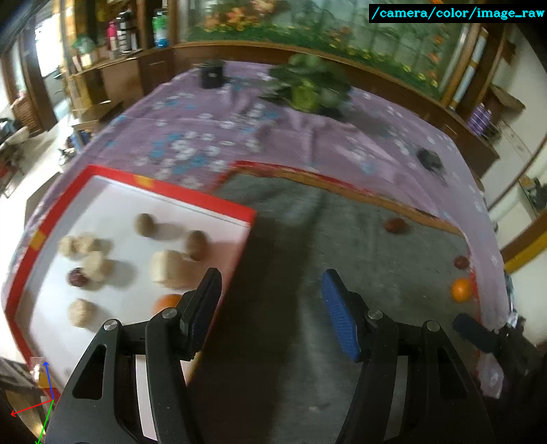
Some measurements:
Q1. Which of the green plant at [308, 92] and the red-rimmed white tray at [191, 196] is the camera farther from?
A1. green plant

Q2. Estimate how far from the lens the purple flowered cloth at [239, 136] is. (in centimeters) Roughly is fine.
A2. 29

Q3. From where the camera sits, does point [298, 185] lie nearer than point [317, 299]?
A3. no

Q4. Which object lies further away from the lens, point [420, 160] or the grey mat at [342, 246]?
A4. point [420, 160]

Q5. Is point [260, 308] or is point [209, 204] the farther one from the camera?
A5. point [209, 204]

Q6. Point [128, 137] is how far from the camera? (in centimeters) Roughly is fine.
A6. 28

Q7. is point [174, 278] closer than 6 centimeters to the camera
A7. no

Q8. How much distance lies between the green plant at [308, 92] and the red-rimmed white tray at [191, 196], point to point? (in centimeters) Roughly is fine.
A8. 28

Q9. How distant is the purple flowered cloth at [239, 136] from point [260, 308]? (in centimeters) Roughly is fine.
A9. 24

